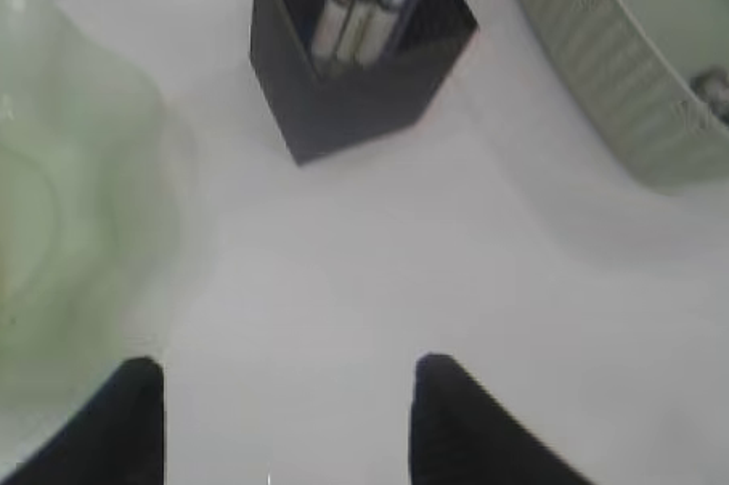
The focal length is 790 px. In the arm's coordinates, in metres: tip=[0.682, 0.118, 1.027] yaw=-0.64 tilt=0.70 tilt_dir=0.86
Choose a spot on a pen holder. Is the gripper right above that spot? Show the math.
Pen holder: at (325, 114)
Where the gripper would land: (246, 453)
Error right in the image ≈ 0.030 m
Error up in the image ≈ 0.143 m
Image right, in the arm's axes = (cos(yaw), sin(yaw)) = (cos(-0.64), sin(-0.64)) = (0.802, -0.597)
Image up, in the arm's axes = (-sin(yaw), cos(yaw)) = (0.597, 0.802)
Move = error right × image right + error up × image up = 0.030 × (0.802, -0.597) + 0.143 × (0.597, 0.802) = (0.109, 0.097) m
Target = tip + move = (0.682, 0.118) + (0.109, 0.097) = (0.791, 0.215) m
Distance to move = √(0.109² + 0.097²) = 0.146 m
Lined up (within 0.02 m)? 0.146 ≥ 0.02, so no
